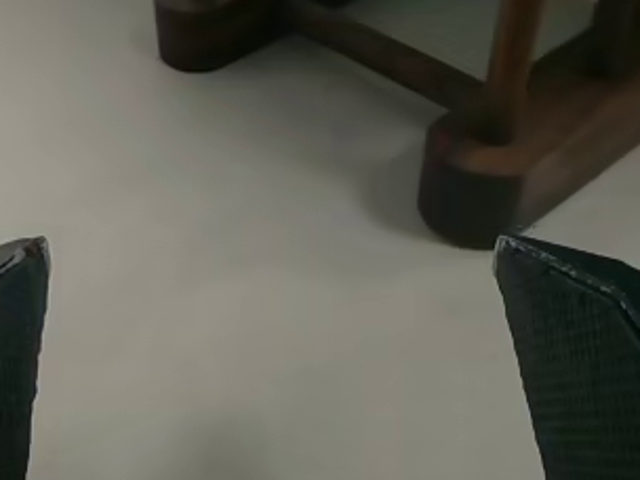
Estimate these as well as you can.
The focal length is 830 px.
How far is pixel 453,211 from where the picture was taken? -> 0.184 metres
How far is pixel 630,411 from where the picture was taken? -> 0.078 metres
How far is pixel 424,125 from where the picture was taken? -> 0.217 metres
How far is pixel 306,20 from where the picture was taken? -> 0.237 metres
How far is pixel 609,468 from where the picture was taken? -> 0.083 metres
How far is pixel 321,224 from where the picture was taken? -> 0.187 metres
